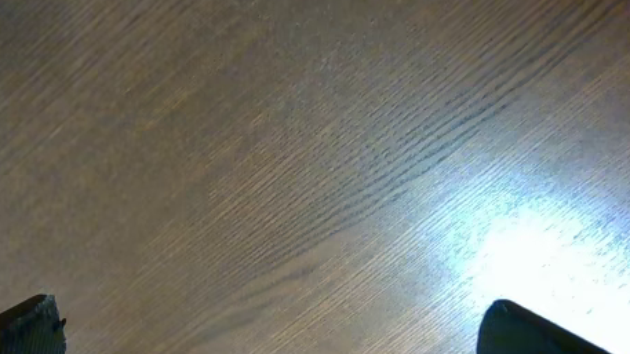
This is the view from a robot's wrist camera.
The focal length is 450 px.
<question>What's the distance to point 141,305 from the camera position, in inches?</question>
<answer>11.1 in</answer>
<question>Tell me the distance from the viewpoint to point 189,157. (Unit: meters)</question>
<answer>0.266 m</answer>
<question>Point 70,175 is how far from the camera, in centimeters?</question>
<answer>25.7 cm</answer>
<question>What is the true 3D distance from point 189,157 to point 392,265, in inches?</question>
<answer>5.8 in</answer>
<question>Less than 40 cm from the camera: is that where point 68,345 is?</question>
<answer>Yep</answer>
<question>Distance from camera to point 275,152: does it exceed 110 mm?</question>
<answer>Yep</answer>
